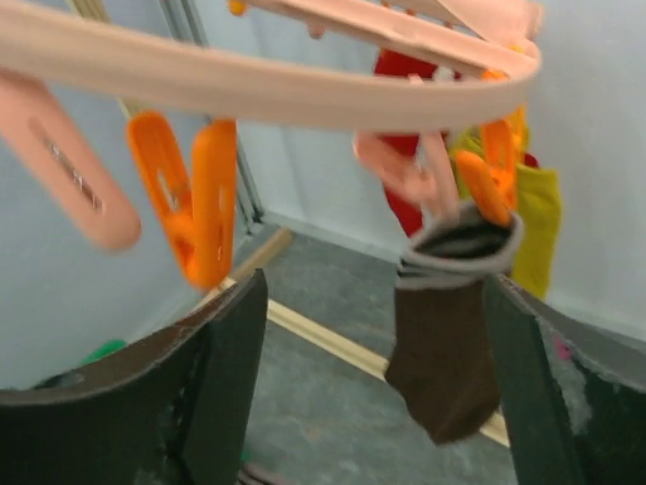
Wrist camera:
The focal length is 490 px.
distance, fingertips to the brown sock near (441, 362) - 0.204 m.
